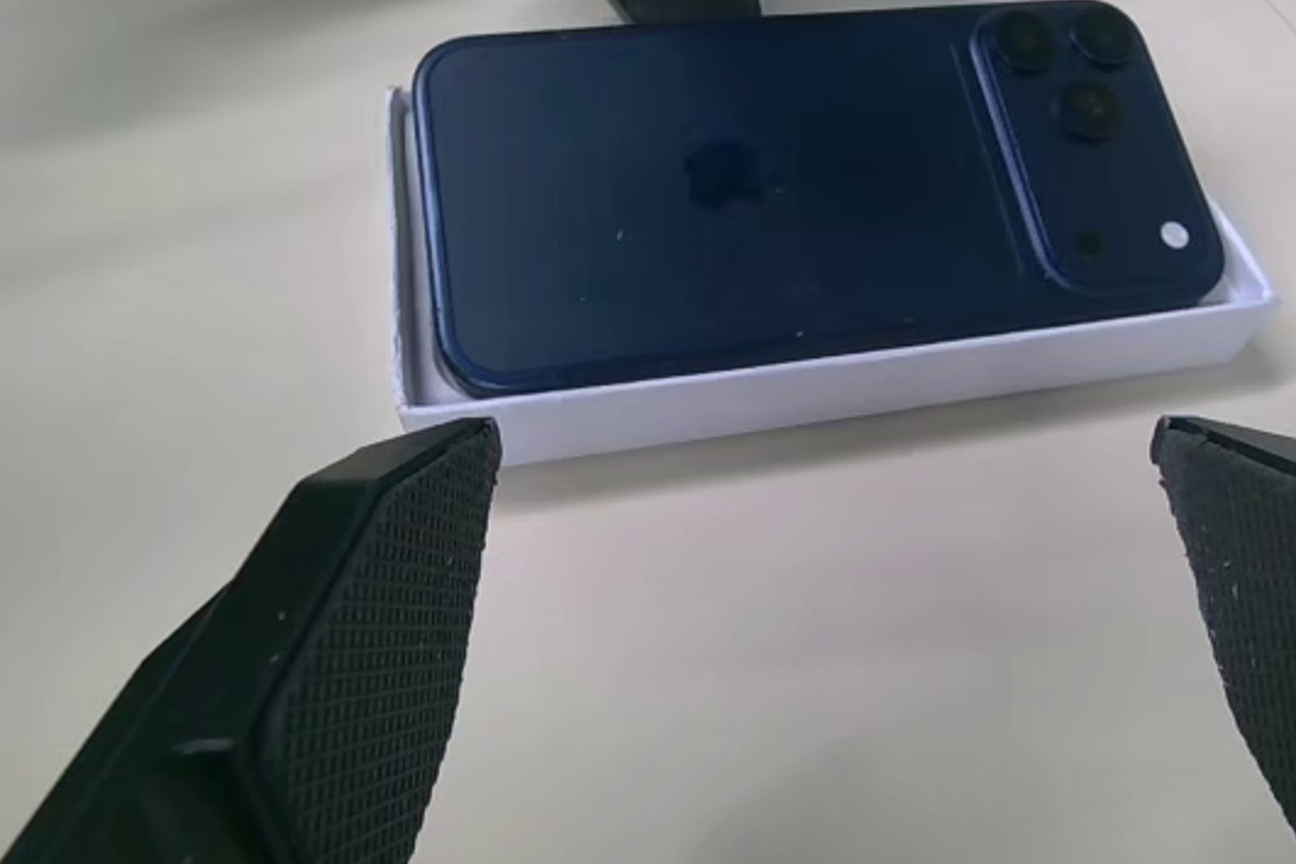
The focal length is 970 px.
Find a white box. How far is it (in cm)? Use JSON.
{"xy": [565, 423], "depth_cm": 17.8}
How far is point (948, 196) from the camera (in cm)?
20.2
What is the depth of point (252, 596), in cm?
6.4
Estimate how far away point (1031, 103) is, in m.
0.213
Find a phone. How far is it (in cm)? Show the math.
Location: (792, 189)
Endpoints: (429, 222), (1184, 147)
Size in pixels = √((1184 - 429)² + (222 - 147)²) = 759 px
True size ≈ 16.1 cm
Distance = focal length × true size / size in pixels = 970 × 16.1 / 759 = 20.6 cm
